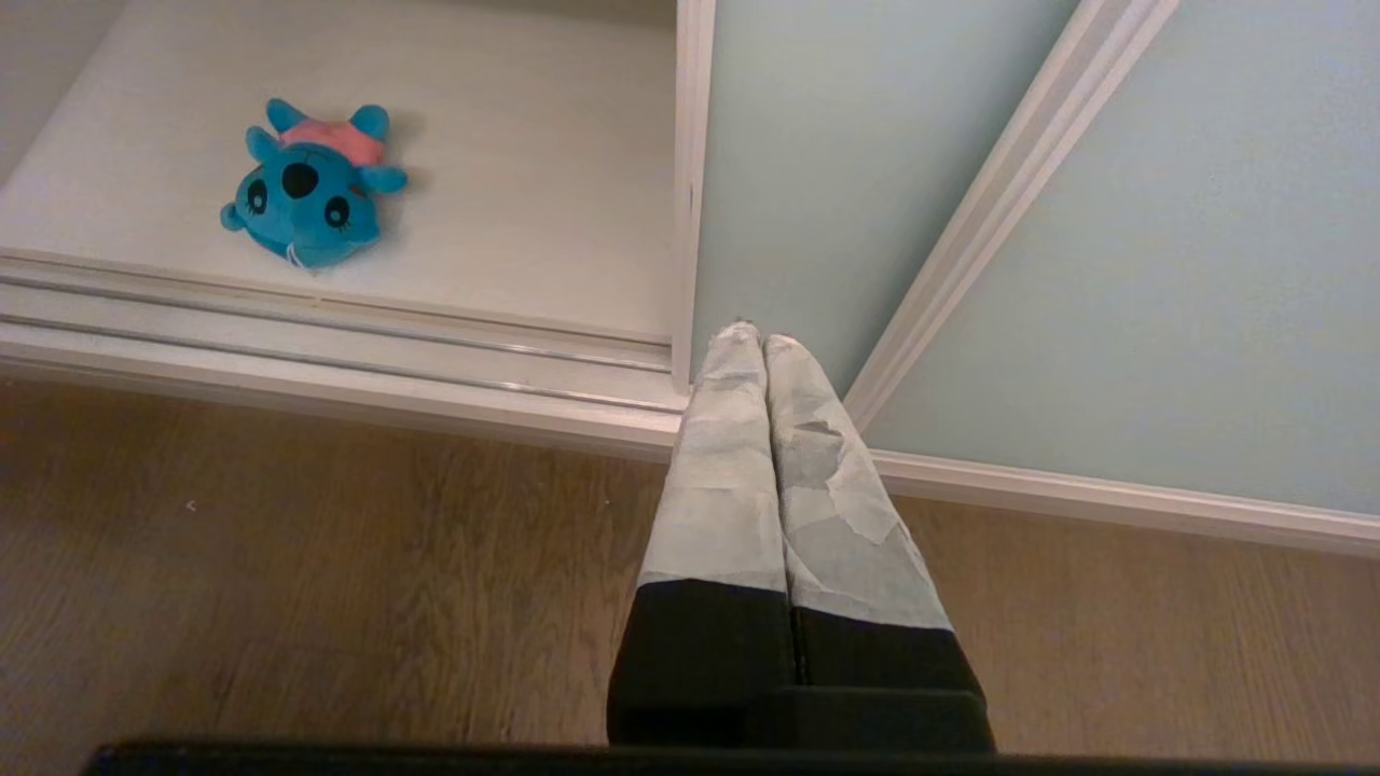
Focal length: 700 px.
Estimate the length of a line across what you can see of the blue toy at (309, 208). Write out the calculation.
Actual size ≈ 14.8 cm
Endpoints: (292, 262), (338, 121)
Apparent size = √((338 − 292)² + (262 − 121)²) = 148 px
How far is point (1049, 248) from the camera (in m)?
0.36
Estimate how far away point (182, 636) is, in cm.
61.8
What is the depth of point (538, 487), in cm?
68.8
